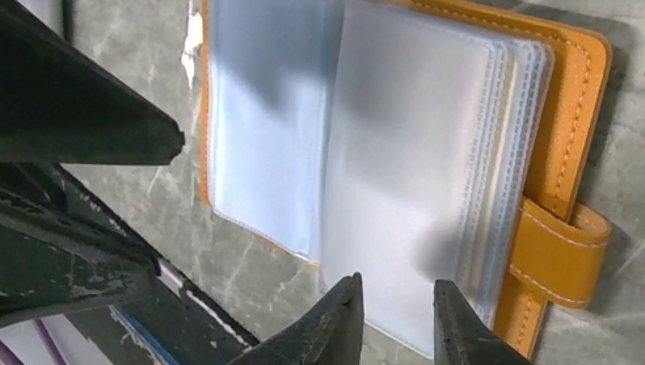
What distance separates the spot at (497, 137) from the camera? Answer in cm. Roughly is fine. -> 13 centimeters
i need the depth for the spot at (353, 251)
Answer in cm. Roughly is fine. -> 18 centimeters
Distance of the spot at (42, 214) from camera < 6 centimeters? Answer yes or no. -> No
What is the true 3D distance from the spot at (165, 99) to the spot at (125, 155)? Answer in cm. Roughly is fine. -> 9 centimeters
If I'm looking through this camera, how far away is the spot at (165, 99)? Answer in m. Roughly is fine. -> 0.28 meters
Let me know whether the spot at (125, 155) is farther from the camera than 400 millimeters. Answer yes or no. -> No
